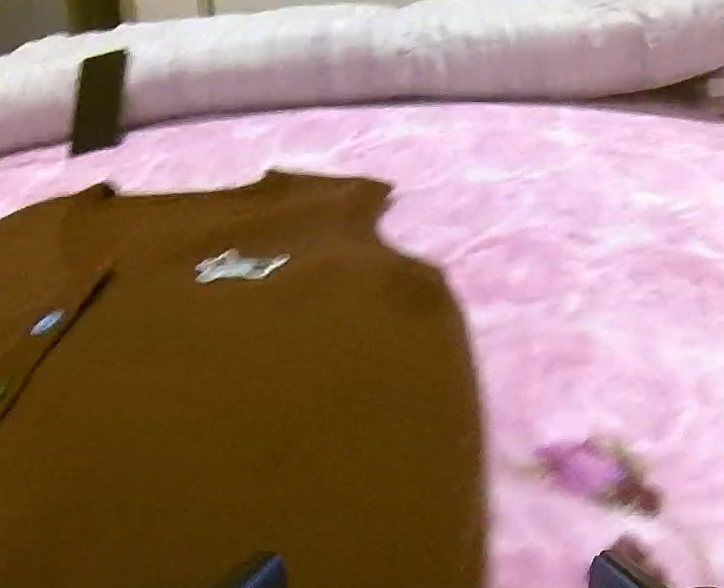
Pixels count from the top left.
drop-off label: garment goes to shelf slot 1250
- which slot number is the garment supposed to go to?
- Slot 1250
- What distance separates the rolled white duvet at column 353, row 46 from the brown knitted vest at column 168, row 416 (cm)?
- As the crow flies, the rolled white duvet at column 353, row 46 to the brown knitted vest at column 168, row 416 is 65.8 centimetres.
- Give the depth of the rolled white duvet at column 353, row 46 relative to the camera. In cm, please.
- The rolled white duvet at column 353, row 46 appears at a camera distance of 79.9 centimetres.
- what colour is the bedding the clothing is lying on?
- It's pink with paler, whitish patches.
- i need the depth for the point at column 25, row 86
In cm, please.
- The camera is separated from the point at column 25, row 86 by 82.3 centimetres.
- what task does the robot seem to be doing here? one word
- Folding
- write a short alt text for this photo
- A garment lies on a patterned bed cover in front of a long padded roll, with gripper tips at the bottom edge.
